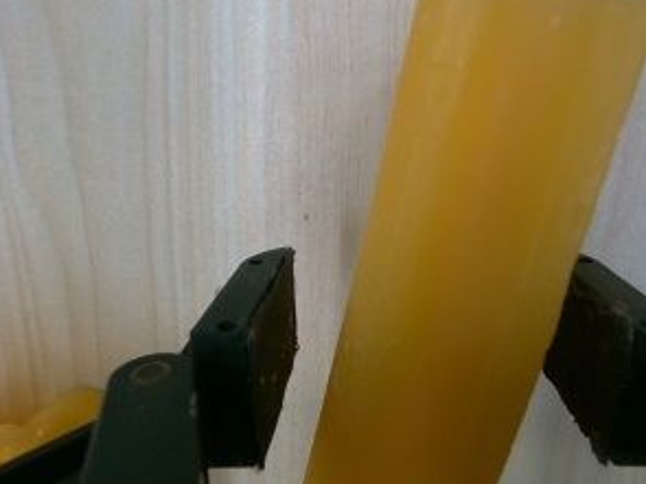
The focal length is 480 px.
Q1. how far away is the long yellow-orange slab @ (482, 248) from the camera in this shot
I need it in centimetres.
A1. About 6 cm from the camera.

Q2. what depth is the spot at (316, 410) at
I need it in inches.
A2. 6 in or so.

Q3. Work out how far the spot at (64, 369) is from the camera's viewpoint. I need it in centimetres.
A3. The camera is 16 cm from the spot at (64, 369).

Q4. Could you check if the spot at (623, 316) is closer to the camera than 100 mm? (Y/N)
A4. Y.

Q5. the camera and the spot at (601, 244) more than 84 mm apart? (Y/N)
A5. Y.

